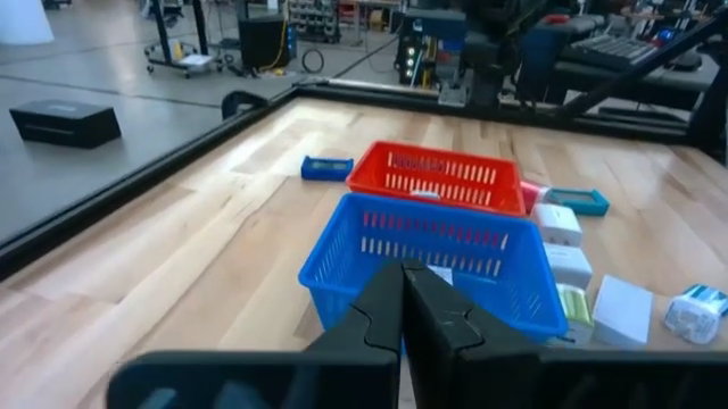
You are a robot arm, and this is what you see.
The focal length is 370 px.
Prompt: How far back from the lens is the blue perforated plastic tray at <438, 256>? [millimetres]
Response: 313 mm

Prompt: Estimate the camera's range to the spot at <233, 127>. [millimetres]
Response: 551 mm

Prompt: How far is the spot at <107, 128> from me, looking through this camera? [millimetres]
Response: 2599 mm

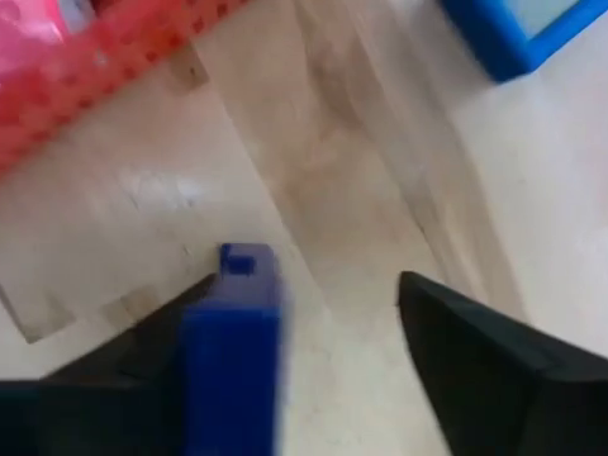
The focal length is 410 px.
Prompt: How far back from the lens is the small blue block at <238, 335>? [millimetres]
Response: 63 mm

Prompt: Estimate the camera's range to the spot at <231, 413>. [millimetres]
Response: 64 mm

Prompt: How far is the spot at <221, 75> from me, looking through this camera? [millimetres]
Response: 117 mm

